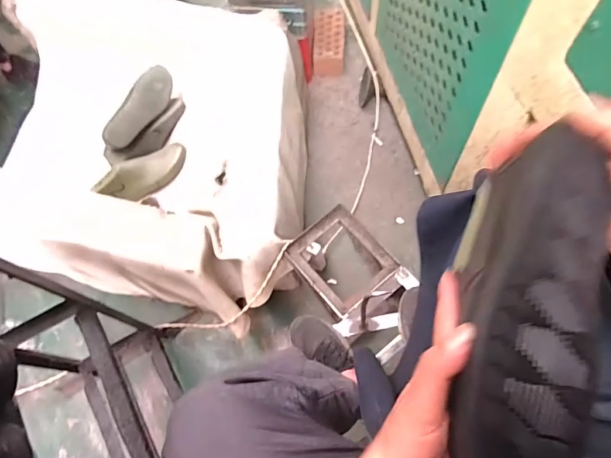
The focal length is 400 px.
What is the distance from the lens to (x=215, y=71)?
121.5 cm

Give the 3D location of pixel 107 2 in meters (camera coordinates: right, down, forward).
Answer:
(-0.587, -0.675, 1.292)

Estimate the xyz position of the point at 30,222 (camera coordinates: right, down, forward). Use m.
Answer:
(-0.848, -0.016, 1.308)

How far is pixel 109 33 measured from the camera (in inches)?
52.41

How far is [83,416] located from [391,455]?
3.682ft

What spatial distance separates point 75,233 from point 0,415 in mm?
546

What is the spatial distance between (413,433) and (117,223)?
85.0 centimetres

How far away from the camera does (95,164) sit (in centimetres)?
143.0

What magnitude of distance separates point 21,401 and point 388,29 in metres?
1.418

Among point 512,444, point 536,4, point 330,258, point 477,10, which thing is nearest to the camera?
point 512,444

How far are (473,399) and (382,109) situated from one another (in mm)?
1279

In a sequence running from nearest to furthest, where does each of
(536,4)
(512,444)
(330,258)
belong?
(512,444) < (536,4) < (330,258)

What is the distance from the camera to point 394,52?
1.120 meters

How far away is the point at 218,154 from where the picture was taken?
3.384 ft

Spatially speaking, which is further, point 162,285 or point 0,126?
point 0,126

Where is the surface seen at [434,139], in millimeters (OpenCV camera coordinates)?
(321, -220, 995)

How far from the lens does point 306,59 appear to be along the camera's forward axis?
4.585 ft

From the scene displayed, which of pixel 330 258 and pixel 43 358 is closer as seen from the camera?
pixel 43 358

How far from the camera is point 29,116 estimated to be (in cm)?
130.3

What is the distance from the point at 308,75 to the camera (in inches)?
57.21

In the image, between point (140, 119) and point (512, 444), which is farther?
point (140, 119)

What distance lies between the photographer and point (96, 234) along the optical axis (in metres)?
0.921

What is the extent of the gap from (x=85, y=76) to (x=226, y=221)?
83.1cm
